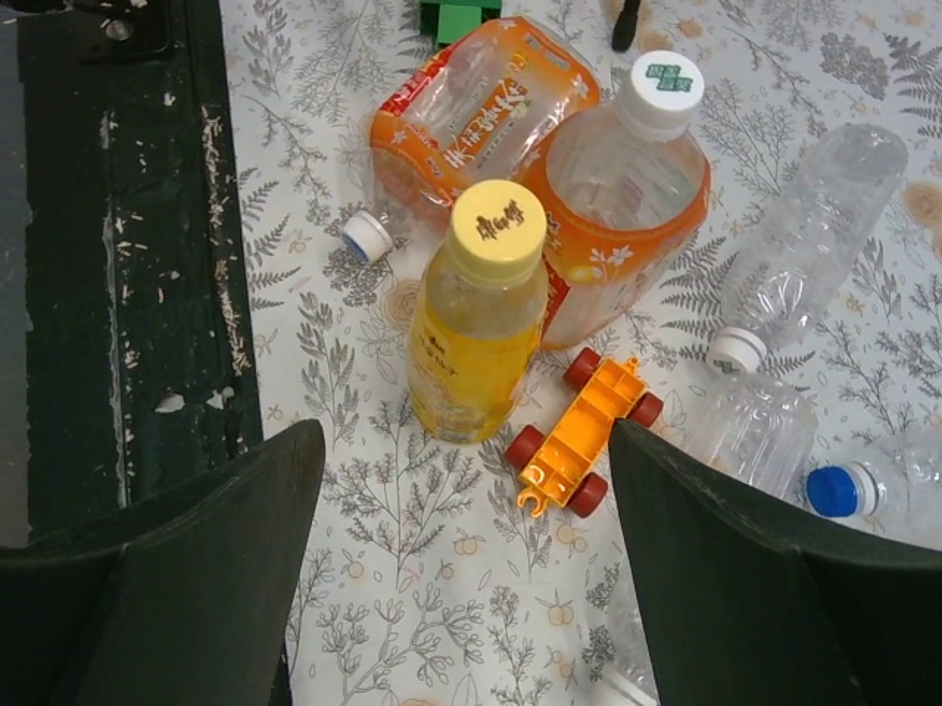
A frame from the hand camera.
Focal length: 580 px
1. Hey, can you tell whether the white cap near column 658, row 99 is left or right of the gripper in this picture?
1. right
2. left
1
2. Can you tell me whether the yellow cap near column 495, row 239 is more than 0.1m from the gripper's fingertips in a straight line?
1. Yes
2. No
2
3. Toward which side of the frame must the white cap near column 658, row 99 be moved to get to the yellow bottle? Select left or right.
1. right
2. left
2
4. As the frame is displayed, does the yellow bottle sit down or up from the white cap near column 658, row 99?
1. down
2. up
1
